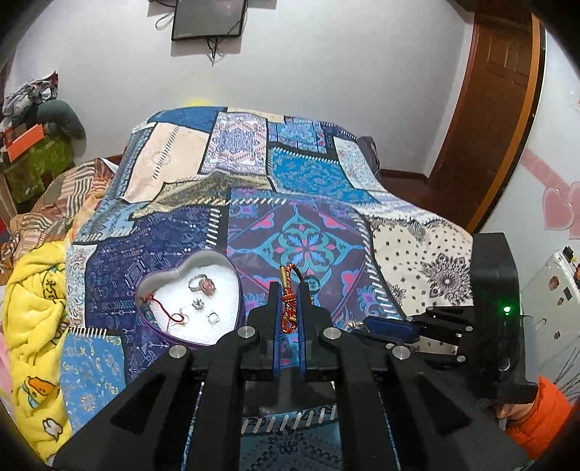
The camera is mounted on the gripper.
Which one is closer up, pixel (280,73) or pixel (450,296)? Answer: Pixel (450,296)
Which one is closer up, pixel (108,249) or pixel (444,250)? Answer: Pixel (108,249)
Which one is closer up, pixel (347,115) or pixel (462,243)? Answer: Pixel (462,243)
